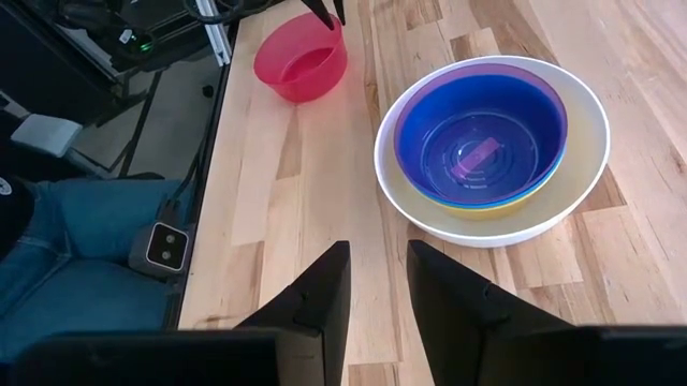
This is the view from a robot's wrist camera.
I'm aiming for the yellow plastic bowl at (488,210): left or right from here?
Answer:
right
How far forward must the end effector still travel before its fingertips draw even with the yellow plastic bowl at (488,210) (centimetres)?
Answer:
~10.9 cm
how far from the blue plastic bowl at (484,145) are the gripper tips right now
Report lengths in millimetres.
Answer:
~206 mm
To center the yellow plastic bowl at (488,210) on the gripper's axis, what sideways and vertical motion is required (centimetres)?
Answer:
7.8 cm to the right, 3.2 cm down
